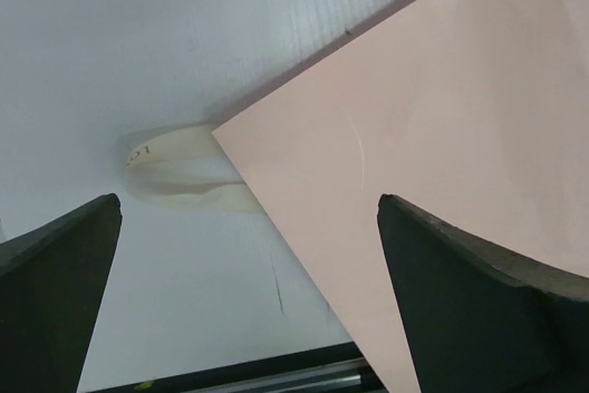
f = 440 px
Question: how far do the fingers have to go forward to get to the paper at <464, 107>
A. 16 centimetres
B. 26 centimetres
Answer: A

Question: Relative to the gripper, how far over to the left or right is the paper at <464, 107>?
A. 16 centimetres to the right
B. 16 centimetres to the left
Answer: A

